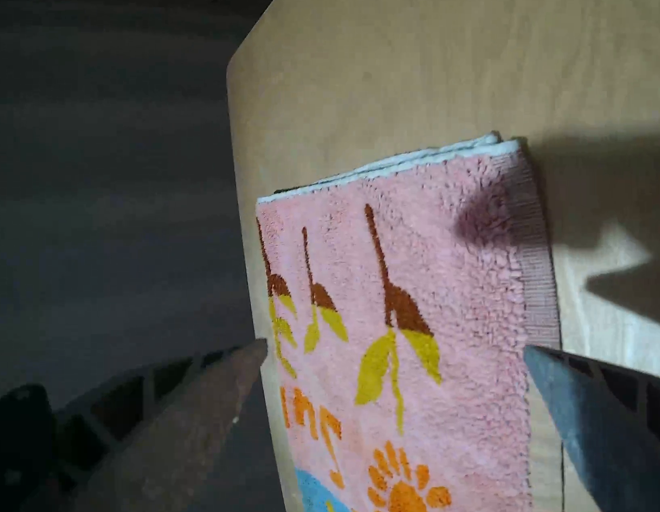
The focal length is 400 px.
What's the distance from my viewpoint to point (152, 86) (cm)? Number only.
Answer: 88.8
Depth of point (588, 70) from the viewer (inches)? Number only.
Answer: 4.8
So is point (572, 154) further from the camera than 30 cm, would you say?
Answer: No.
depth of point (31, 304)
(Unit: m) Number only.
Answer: 0.802
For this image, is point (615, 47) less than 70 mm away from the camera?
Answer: No.
